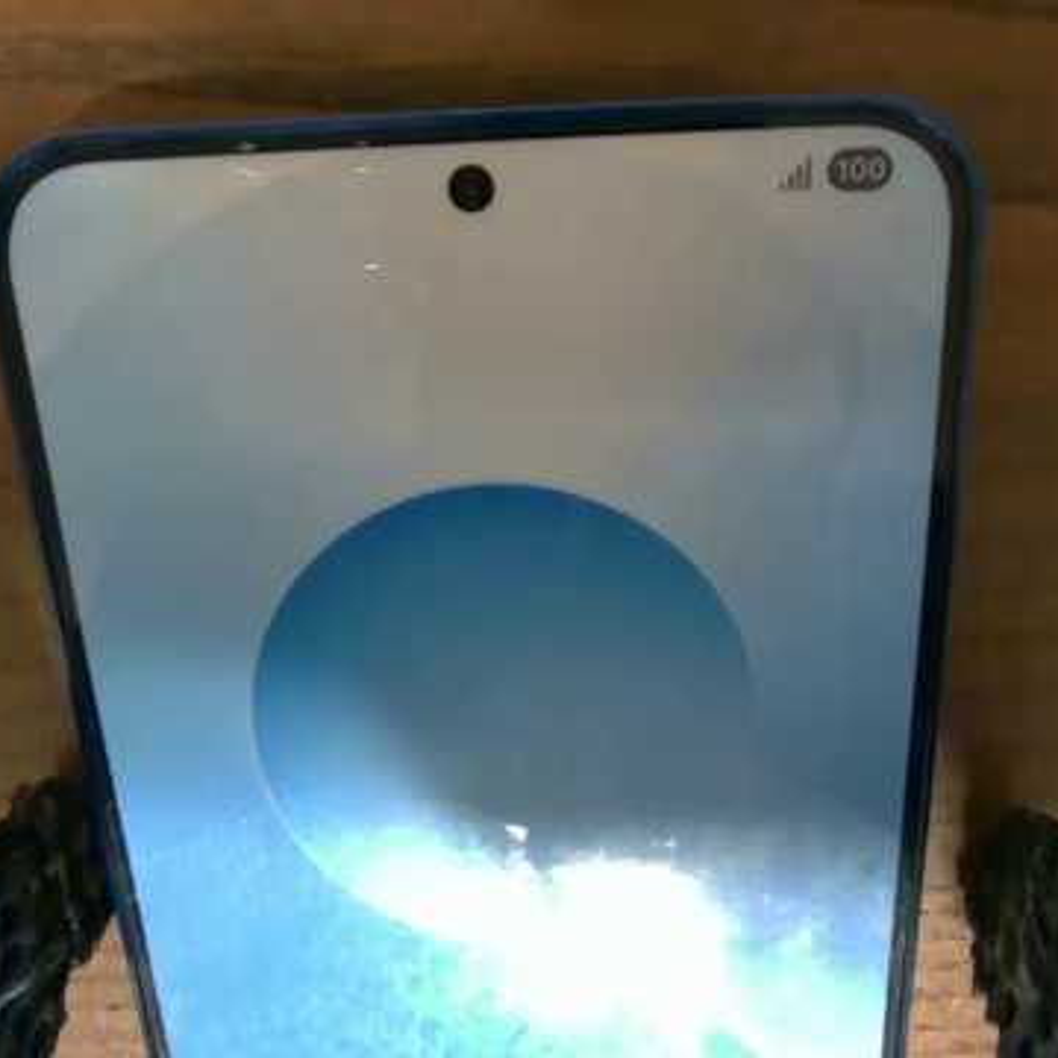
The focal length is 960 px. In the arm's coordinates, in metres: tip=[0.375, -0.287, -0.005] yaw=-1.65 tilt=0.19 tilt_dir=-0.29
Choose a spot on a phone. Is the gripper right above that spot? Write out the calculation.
Phone: at (486, 383)
Spot straight below the gripper: (526, 868)
Gap right in the image ≈ -0.004 m
Gap up in the image ≈ 0.049 m
Image right, in the arm's axes = (cos(yaw), sin(yaw)) = (cos(-1.65), sin(-1.65)) = (-0.079, -0.997)
Image up, in the arm's axes = (-sin(yaw), cos(yaw)) = (0.997, -0.079)
Move = gap right · image right + gap up · image up = -0.004 · (-0.079, -0.997) + 0.049 · (0.997, -0.079) = (0.049, 0.000) m
New position = tip + move = (0.375, -0.287) + (0.049, 0.000) = (0.424, -0.287) m
Distance to move = √(0.049² + 0.000²) = 0.049 m
Lined up (within 0.02 m)? 0.049 ≥ 0.02, so no
